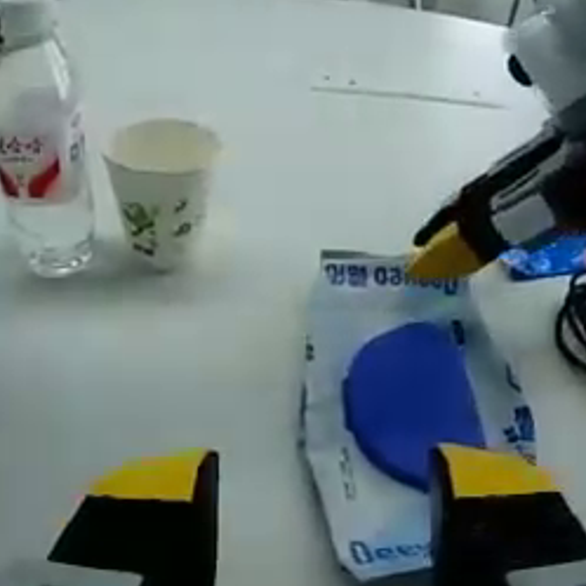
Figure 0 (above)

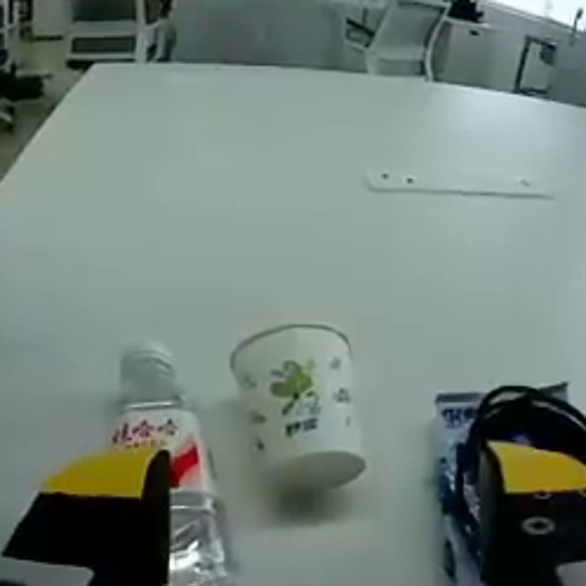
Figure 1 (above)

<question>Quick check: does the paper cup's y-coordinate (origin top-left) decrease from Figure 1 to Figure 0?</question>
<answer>Yes</answer>
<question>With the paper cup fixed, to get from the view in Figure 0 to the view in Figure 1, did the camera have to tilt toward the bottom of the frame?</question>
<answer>No</answer>
